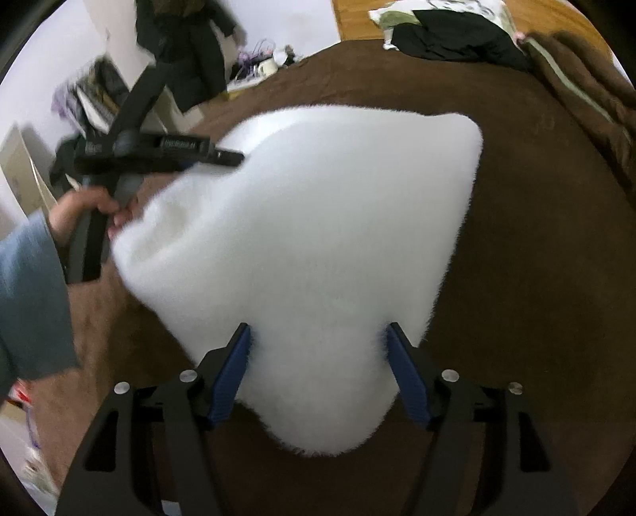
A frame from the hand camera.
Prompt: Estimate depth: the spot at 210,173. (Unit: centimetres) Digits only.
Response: 20.0

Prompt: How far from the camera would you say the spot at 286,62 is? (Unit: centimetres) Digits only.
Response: 103.3

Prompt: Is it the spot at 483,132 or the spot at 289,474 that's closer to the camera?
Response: spot at 289,474

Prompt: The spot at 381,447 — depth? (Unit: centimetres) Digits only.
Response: 13.1

